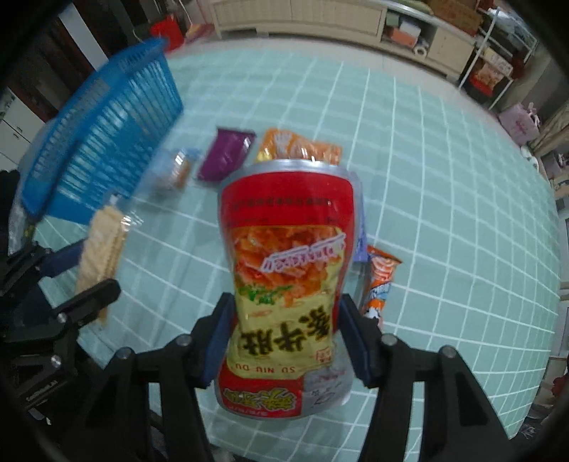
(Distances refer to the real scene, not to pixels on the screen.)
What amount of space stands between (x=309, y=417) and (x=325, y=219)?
0.180m

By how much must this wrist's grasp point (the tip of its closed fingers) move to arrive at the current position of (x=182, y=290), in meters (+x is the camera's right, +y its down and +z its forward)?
(-0.099, 0.010, 0.056)

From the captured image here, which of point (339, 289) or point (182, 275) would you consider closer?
point (339, 289)

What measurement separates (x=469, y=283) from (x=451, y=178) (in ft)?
0.409

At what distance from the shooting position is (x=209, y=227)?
199mm

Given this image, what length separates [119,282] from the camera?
7.50 inches

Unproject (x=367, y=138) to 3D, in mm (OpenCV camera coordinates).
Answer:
(92, -116, 215)

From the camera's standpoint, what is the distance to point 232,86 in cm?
25.1

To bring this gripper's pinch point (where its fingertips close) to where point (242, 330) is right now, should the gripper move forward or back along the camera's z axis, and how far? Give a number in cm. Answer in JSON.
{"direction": "back", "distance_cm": 4.4}

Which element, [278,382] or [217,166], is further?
[217,166]

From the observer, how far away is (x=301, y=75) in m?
0.248

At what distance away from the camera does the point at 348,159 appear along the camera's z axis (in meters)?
0.209

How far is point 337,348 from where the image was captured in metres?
0.089

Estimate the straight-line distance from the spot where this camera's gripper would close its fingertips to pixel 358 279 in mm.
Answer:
78

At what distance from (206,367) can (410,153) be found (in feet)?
0.876

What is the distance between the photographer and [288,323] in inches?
3.31

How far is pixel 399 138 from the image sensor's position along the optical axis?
0.214 m

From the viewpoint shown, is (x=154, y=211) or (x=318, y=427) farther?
(x=154, y=211)

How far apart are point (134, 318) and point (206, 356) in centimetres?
18.1

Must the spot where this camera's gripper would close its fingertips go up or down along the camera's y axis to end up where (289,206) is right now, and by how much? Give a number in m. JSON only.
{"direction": "up", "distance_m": 0.051}

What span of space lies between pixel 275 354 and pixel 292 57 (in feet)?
1.299

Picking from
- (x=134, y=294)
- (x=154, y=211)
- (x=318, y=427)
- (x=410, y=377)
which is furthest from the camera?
(x=154, y=211)

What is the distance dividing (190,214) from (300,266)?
0.528 ft

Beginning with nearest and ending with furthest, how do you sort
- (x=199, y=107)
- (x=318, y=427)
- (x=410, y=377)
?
1. (x=410, y=377)
2. (x=318, y=427)
3. (x=199, y=107)

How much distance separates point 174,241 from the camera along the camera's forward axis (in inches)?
7.79

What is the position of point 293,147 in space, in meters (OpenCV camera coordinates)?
(0.007, -0.095, 0.205)

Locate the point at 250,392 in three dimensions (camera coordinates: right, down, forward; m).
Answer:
(-0.017, 0.070, 0.082)
